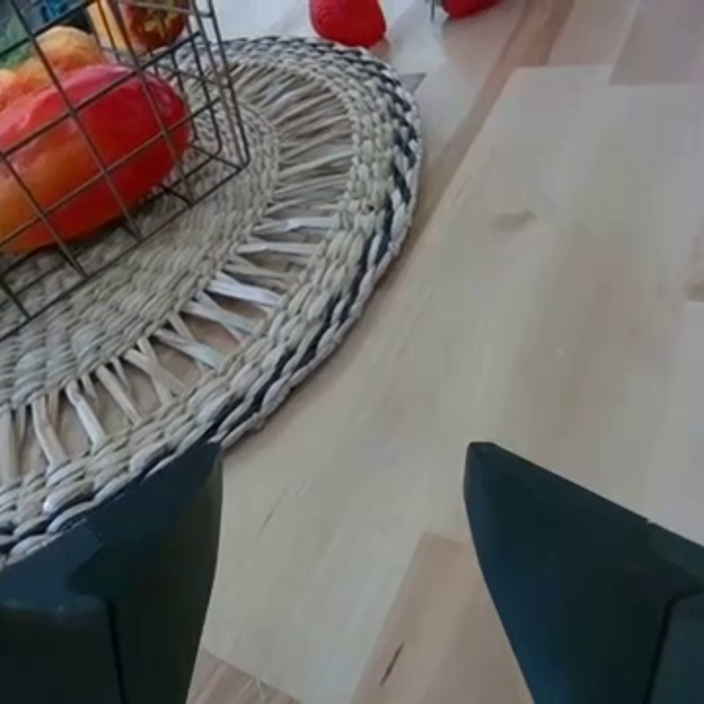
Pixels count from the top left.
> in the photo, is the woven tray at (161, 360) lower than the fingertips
no
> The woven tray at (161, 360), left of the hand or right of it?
left
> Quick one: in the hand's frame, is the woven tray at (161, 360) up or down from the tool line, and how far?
down 0.021 m
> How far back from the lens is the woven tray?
0.223 m
